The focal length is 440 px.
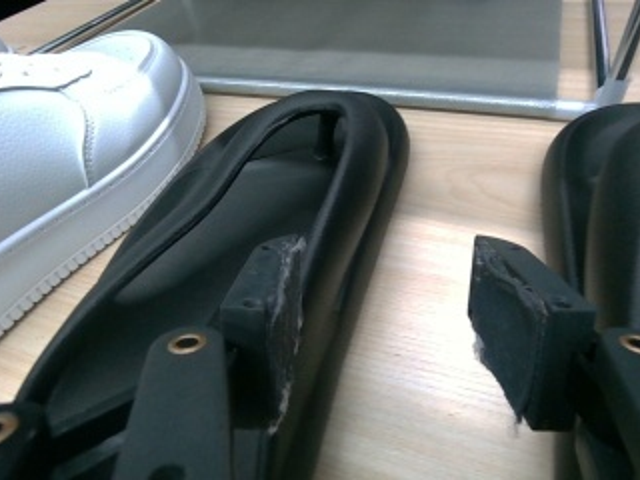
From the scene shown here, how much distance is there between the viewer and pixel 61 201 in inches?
7.97

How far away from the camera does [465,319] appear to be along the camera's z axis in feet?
0.553

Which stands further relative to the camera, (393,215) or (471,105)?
(471,105)

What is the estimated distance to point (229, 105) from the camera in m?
0.316

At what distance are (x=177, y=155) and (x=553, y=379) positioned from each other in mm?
232

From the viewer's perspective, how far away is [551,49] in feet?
0.988

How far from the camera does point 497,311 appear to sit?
8.5 centimetres

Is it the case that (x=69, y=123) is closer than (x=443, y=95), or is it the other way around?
(x=69, y=123)

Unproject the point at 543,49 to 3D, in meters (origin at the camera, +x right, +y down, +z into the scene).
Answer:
(0.161, -0.138, 0.302)

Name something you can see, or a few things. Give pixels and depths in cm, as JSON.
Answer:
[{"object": "metal shoe rack", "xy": [365, 39], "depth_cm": 35.0}]

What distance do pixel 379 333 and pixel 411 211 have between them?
2.79 inches

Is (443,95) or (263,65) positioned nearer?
(443,95)

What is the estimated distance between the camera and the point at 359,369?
6.34 inches

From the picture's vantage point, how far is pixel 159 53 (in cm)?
26.6

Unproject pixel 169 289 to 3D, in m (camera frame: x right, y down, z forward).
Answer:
(-0.060, 0.020, 0.178)

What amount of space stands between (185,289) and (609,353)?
15.2cm

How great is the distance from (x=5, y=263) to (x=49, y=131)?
60mm

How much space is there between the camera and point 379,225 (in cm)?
19.6
